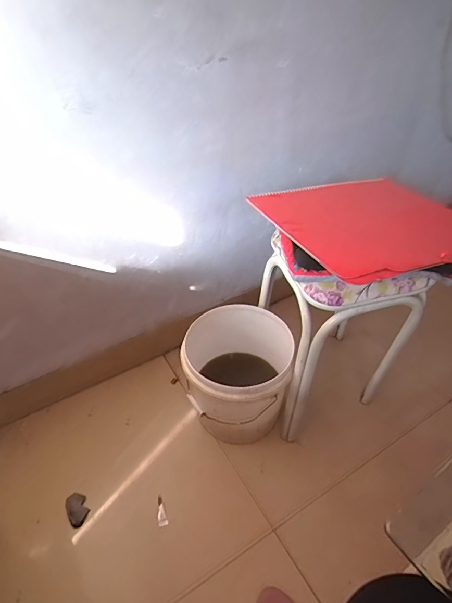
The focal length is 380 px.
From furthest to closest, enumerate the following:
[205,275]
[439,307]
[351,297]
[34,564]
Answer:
[439,307]
[205,275]
[34,564]
[351,297]

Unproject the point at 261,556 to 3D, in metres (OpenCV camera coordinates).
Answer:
(0.072, 0.527, 0.789)

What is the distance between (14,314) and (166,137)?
20.83 inches

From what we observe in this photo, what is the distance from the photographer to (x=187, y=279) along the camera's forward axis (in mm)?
1071

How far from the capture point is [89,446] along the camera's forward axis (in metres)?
0.964

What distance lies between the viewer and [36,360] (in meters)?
1.002

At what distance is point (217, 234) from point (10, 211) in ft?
1.623

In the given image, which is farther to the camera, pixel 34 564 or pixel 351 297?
pixel 34 564

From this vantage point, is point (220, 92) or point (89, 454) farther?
point (89, 454)

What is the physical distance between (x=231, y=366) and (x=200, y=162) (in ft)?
1.697

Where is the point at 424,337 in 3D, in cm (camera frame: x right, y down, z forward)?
(85.0, 15.5, 163.7)

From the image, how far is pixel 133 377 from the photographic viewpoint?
3.680 ft

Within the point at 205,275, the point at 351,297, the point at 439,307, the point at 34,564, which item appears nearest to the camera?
the point at 351,297

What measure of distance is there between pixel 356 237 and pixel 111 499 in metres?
0.931

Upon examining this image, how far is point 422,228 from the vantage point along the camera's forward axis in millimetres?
967

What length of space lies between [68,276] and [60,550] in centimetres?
58.0

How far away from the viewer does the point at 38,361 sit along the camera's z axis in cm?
100.4

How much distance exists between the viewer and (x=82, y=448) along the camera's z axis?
0.959 metres

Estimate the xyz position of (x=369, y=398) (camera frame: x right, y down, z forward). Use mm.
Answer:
(389, 262, 1033)

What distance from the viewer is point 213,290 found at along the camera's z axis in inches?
45.22

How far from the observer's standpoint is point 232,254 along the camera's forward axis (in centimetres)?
111.1

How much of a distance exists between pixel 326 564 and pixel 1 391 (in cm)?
84.9

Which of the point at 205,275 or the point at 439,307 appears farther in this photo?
the point at 439,307
